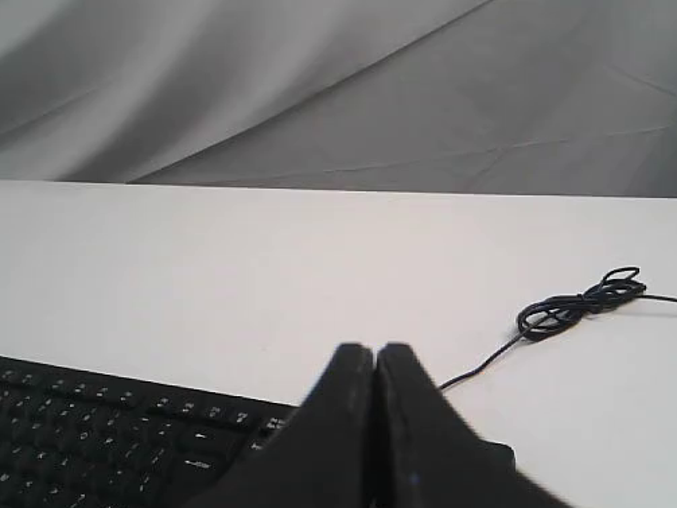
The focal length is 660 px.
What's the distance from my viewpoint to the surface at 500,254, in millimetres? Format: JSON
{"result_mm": 570}
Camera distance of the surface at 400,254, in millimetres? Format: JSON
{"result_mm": 594}
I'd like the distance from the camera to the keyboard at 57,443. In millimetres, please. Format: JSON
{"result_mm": 396}
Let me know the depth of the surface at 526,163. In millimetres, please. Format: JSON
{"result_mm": 1073}
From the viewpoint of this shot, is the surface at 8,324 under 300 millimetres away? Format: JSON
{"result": false}
